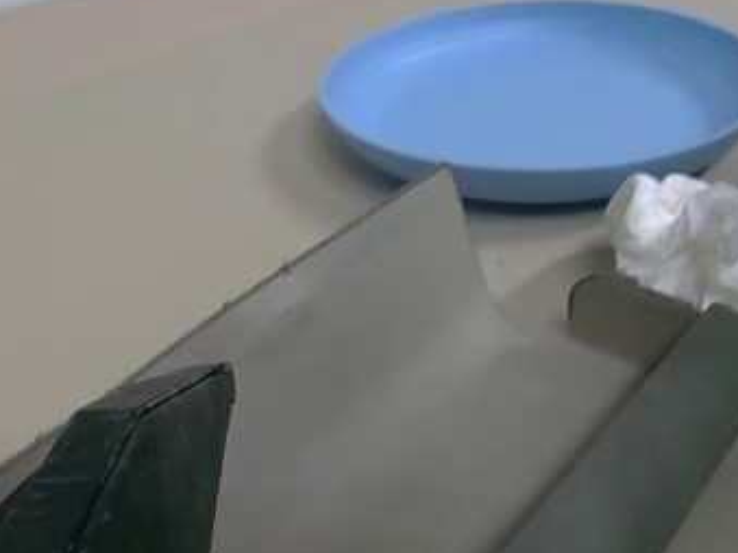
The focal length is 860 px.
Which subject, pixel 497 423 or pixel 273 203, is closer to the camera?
pixel 497 423

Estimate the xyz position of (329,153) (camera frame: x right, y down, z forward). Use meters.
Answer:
(-0.016, -0.050, 0.356)

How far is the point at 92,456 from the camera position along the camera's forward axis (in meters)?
0.07

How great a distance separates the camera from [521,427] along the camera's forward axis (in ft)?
0.69

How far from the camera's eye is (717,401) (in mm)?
181

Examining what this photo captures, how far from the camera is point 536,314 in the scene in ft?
0.81

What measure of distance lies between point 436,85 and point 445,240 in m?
0.18

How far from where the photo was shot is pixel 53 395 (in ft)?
0.80

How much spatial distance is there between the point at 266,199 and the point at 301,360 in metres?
0.14

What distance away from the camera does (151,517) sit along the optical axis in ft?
0.25

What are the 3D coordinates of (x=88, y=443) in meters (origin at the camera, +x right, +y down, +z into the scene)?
(-0.024, 0.015, 0.076)

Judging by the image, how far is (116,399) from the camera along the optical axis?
86 mm

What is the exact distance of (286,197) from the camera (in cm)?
32.9

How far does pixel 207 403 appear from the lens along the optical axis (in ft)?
0.32

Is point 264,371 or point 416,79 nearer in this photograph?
point 264,371

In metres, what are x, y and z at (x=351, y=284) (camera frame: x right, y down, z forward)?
(-0.004, 0.002, 0.202)

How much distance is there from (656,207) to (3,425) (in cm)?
18.5

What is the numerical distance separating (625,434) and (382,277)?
0.232ft

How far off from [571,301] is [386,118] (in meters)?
0.17

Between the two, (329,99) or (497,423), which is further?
(329,99)

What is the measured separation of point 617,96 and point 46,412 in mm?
259
